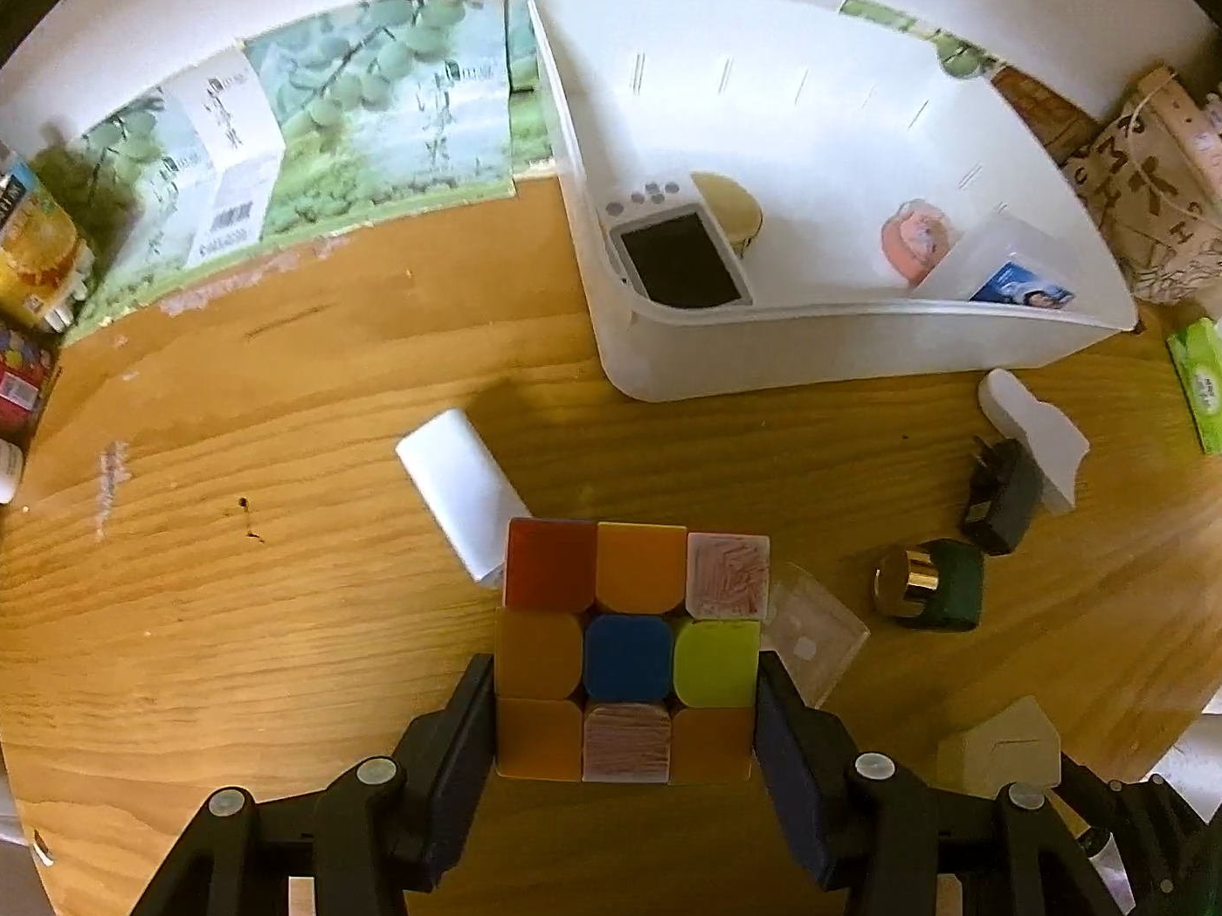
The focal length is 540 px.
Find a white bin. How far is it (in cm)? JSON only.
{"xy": [866, 336], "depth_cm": 17.7}
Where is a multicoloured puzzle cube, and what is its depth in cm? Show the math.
Pixel: (629, 646)
Opposite edges: (495, 647), (757, 659)
Apparent span = √((757 − 495)² + (659 − 647)²) = 262 px
Physical span ≈ 5.0 cm
Depth = focal length × physical span ÷ apparent span = 540 × 5.0 ÷ 262 = 10.3 cm
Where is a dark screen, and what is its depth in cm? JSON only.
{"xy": [680, 249], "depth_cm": 20.6}
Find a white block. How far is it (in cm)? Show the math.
Pixel: (462, 476)
Opposite edges: (435, 520), (503, 475)
Apparent span = √((503 − 435)² + (520 − 475)²) = 82 px
Physical span ≈ 2.7 cm
Depth = focal length × physical span ÷ apparent span = 540 × 2.7 ÷ 82 = 17.8 cm
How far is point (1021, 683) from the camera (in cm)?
22.4
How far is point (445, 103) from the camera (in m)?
0.251
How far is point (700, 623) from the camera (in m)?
0.100
